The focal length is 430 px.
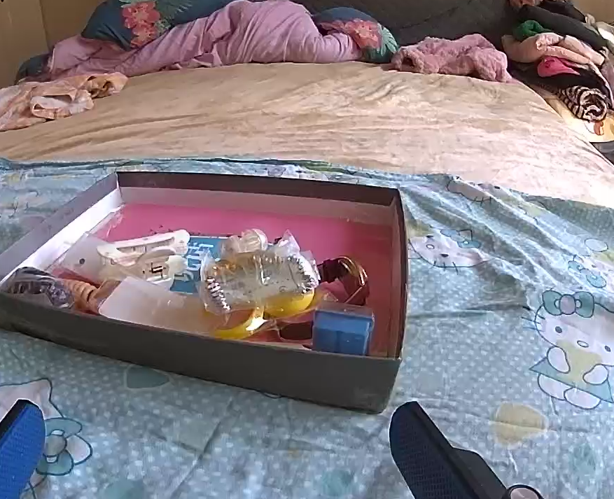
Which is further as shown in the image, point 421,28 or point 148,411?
point 421,28

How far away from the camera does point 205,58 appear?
1460 mm

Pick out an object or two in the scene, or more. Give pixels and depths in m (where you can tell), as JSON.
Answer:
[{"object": "brown bangle", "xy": [344, 271]}, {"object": "small blue box", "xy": [344, 328], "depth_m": 0.218}]

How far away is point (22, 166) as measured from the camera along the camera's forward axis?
0.58 m

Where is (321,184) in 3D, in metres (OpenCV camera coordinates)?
(0.015, -0.062, 0.409)

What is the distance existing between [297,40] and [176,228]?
127.0cm

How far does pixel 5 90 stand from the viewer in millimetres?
985

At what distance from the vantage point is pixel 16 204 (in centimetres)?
44.1

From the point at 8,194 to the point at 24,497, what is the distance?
18.51 inches

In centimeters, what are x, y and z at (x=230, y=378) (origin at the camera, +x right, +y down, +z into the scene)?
(-4.2, 7.3, 23.4)

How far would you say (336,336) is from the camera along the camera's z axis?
21.8 cm

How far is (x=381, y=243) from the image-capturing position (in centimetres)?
37.8

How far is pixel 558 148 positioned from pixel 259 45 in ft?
3.59

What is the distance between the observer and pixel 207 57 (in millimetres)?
1458

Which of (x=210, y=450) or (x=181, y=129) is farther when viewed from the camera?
(x=181, y=129)

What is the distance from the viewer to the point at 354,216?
1.348 ft

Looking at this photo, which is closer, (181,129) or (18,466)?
(18,466)

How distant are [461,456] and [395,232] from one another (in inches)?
11.59
